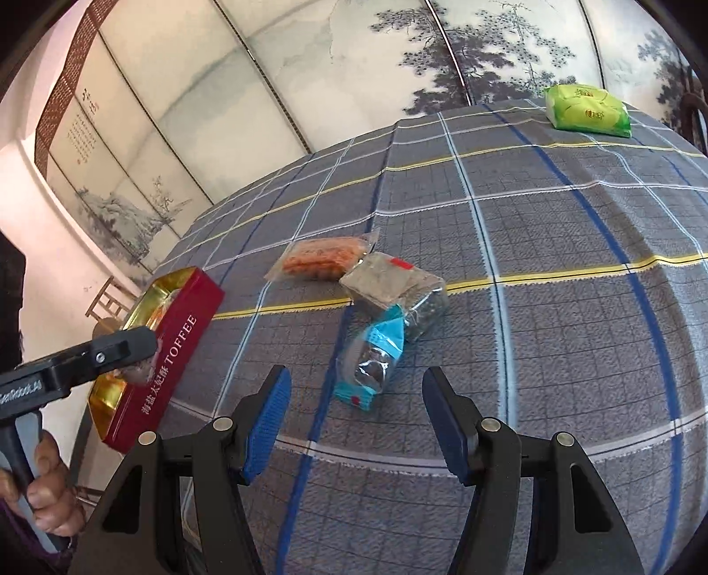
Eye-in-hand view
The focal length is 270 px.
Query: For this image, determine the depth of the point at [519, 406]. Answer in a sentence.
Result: Looking through the camera, the point at [519, 406] is about 10.8 cm away.
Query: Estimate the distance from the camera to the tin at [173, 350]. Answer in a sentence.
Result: From the viewpoint of this photo, the tin at [173, 350] is 23.9 cm away.
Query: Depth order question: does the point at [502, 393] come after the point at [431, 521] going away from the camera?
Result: yes
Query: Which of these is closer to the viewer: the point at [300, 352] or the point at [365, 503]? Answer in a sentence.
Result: Of the point at [300, 352] and the point at [365, 503], the lower depth value goes to the point at [365, 503].
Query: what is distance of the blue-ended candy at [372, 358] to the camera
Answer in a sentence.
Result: Measured from the camera, the blue-ended candy at [372, 358] is 13.4 cm away.
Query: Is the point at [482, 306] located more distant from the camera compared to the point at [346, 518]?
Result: yes
